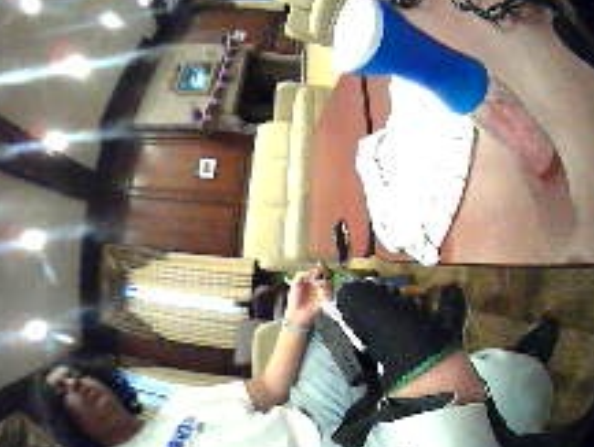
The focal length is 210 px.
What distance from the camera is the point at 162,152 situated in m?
3.44

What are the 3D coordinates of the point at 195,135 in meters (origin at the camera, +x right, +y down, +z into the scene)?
(-1.859, -1.658, 3.530)

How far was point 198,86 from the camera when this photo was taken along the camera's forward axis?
3.39 meters

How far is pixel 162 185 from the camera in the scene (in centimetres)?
342.3

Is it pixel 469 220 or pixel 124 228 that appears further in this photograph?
pixel 124 228

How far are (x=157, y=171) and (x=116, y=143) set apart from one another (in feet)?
4.20

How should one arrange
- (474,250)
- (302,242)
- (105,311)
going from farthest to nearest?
1. (105,311)
2. (302,242)
3. (474,250)

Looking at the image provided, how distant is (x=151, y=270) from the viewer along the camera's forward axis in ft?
10.83

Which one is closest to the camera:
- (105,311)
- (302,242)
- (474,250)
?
(474,250)

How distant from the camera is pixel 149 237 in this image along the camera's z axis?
3342mm

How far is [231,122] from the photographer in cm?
348.3

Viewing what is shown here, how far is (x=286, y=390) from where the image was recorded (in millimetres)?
489

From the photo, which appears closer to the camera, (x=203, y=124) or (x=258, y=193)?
(x=258, y=193)

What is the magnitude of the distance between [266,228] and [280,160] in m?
0.70

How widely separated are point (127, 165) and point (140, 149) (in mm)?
429

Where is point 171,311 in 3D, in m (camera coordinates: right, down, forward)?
(-2.287, 1.608, 3.299)

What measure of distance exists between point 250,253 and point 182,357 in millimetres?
3175

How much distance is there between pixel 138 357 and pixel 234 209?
369.8cm

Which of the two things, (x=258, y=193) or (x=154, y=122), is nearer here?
(x=258, y=193)

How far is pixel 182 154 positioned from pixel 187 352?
3.76 m

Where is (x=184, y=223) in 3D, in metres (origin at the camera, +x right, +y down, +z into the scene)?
(-1.977, -0.011, 3.455)

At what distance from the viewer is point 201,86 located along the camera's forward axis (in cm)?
339.8

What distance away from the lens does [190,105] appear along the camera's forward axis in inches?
133.14
